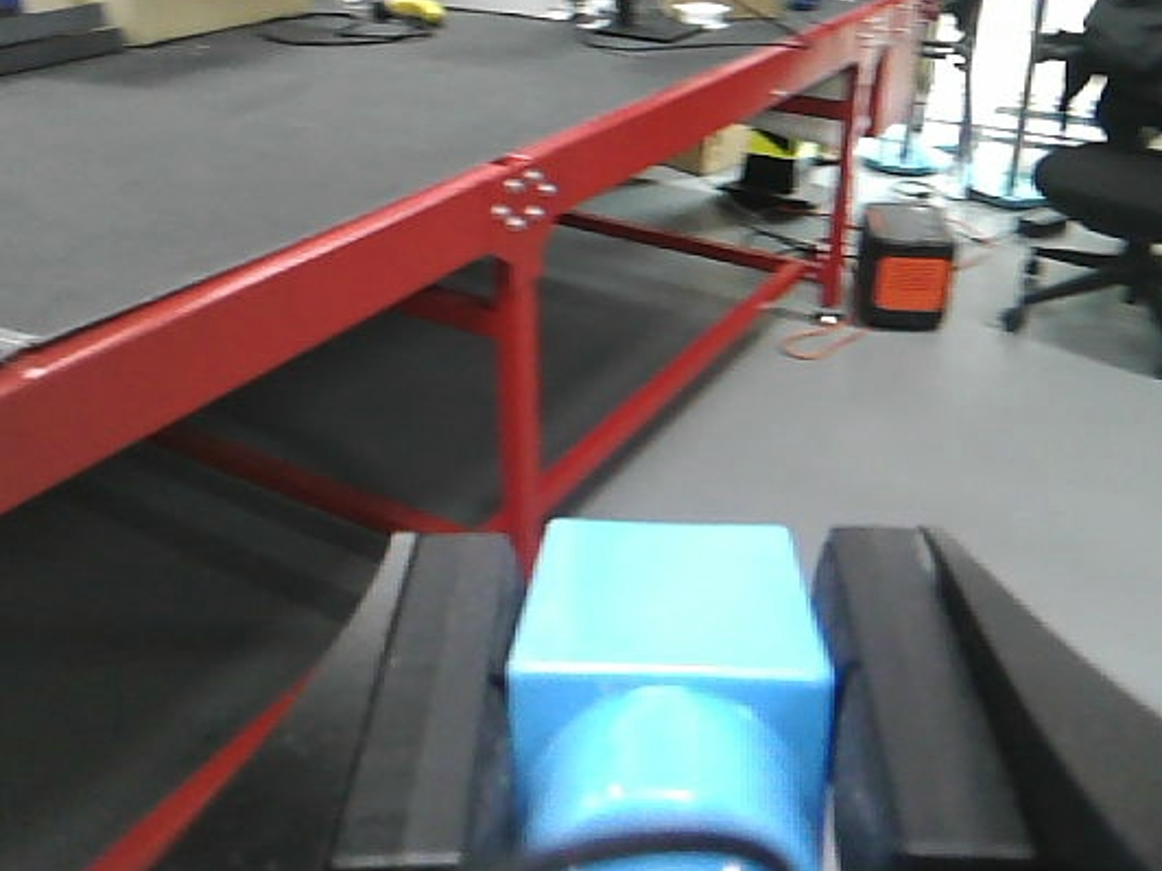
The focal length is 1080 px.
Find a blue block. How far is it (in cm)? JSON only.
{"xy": [671, 675], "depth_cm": 9.1}
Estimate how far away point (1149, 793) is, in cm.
7.0
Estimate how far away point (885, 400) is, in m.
2.425
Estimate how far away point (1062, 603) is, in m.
1.807
